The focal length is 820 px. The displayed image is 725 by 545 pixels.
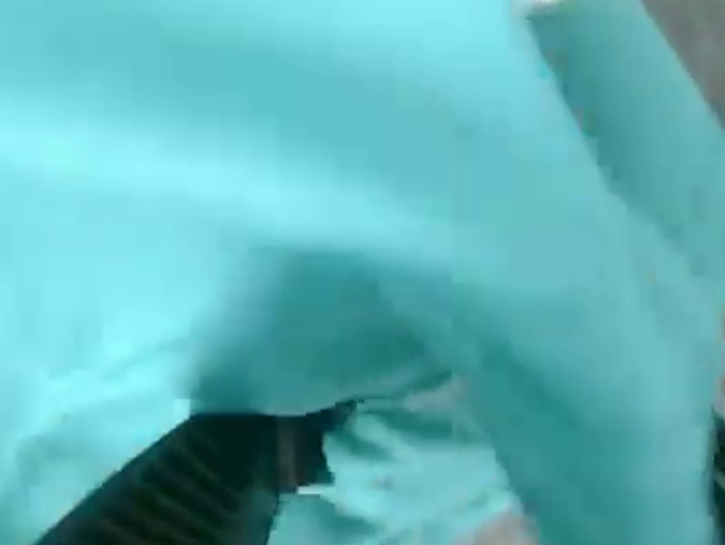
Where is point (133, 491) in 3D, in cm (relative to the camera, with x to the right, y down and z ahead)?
(-2.7, 2.6, 9.9)

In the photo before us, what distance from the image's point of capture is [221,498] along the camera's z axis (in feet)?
0.33

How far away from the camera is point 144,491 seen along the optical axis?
0.325 feet

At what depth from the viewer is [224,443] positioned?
110 millimetres

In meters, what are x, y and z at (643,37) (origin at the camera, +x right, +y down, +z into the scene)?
(0.037, -0.031, 0.107)

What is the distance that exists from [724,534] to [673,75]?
0.191 ft

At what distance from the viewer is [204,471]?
0.10 meters

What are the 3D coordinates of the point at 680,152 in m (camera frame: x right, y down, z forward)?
(0.043, -0.016, 0.111)

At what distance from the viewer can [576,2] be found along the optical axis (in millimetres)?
103

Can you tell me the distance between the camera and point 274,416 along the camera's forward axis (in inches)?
4.71

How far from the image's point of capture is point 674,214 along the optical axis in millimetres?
114

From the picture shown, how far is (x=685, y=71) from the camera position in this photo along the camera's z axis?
0.11m

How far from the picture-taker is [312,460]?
0.12 meters
